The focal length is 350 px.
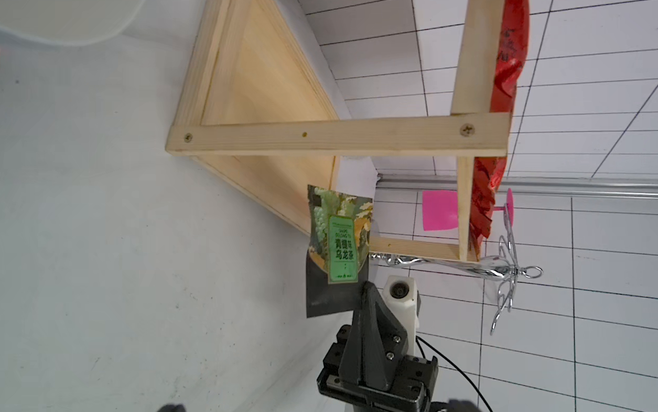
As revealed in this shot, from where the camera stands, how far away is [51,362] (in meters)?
0.190

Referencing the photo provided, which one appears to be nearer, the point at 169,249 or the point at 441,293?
the point at 169,249

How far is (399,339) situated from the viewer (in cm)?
30.8

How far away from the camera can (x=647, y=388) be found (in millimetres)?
655

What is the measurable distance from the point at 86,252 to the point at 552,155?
0.798m

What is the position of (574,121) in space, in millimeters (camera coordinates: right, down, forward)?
(412, -133, 630)

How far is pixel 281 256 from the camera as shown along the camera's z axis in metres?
0.449

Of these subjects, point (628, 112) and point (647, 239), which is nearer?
point (628, 112)

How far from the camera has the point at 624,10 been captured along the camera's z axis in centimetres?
43.4

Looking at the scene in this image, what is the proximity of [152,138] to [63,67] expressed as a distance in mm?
68

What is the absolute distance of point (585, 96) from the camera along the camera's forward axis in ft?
1.873

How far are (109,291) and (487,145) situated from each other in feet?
0.793

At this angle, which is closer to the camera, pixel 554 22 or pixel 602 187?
pixel 554 22

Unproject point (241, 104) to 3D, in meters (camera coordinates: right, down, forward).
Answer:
(-0.080, -0.085, 0.318)

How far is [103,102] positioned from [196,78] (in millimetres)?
78

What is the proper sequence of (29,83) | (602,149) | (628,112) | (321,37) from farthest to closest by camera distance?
(602,149), (628,112), (321,37), (29,83)

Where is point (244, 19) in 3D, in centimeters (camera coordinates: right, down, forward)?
(-7.6, -15.5, 31.5)

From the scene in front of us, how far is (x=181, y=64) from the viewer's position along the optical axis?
0.277m

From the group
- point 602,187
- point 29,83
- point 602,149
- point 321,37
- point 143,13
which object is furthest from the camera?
point 602,187

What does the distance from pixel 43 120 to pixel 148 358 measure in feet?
0.551

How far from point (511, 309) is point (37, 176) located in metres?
0.819

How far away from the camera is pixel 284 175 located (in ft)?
1.308

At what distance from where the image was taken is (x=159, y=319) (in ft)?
0.863
